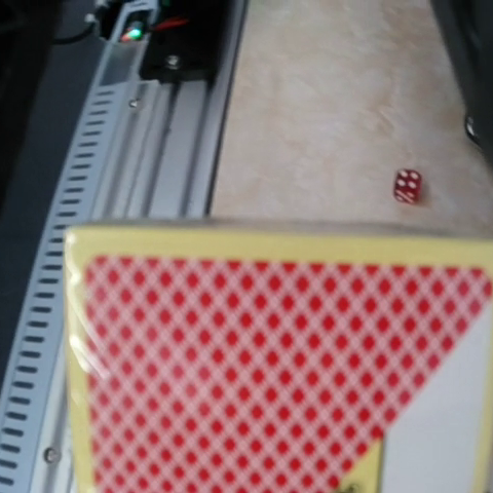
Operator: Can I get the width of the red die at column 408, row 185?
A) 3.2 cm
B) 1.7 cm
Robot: B) 1.7 cm
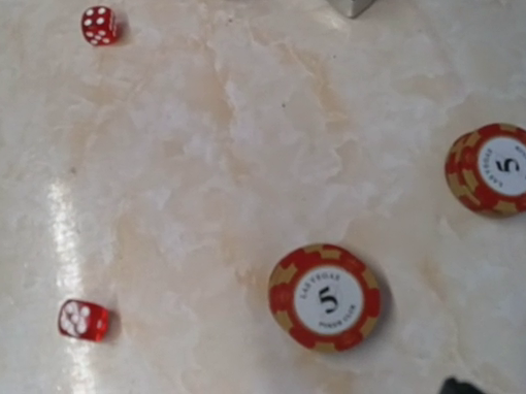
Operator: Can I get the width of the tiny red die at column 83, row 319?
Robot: 2.0 cm
